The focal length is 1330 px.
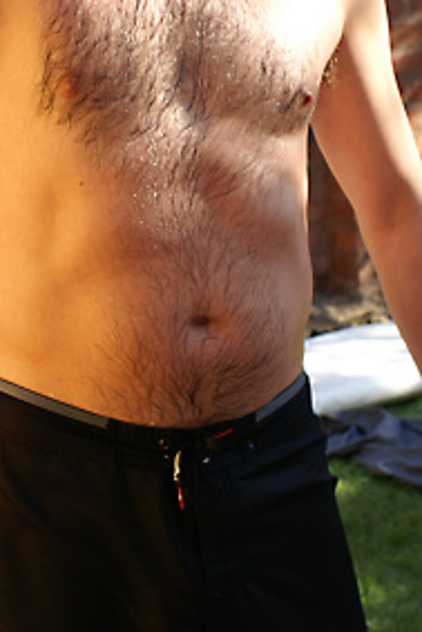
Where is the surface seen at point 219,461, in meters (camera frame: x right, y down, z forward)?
(0.01, 0.21, 1.99)

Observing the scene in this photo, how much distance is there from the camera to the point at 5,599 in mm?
1977

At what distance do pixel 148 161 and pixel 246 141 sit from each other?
182mm

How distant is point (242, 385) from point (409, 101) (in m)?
4.90

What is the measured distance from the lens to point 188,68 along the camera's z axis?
192 cm

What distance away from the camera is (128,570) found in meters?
1.96

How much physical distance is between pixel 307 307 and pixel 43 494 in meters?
0.53

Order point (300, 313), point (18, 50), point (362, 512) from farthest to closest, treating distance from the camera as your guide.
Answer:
1. point (362, 512)
2. point (300, 313)
3. point (18, 50)

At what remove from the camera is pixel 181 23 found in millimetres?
1907

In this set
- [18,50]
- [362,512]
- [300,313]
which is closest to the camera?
[18,50]

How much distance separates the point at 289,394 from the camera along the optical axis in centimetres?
213

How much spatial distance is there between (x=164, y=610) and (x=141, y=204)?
0.58 metres

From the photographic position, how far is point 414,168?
235 cm

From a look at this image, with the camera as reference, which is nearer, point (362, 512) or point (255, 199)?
point (255, 199)

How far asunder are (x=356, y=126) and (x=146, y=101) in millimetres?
534

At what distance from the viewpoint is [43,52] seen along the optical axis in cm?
181

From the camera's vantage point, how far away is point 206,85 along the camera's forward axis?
193cm

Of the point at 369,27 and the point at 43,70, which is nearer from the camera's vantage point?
the point at 43,70

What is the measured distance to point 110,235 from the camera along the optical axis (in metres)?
1.89

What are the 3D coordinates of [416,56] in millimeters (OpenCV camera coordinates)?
(1033, -1300, 6668)

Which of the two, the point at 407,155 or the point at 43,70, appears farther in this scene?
the point at 407,155

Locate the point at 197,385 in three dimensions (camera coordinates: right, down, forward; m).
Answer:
(-0.02, 0.10, 1.97)

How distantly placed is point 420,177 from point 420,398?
3.33 m
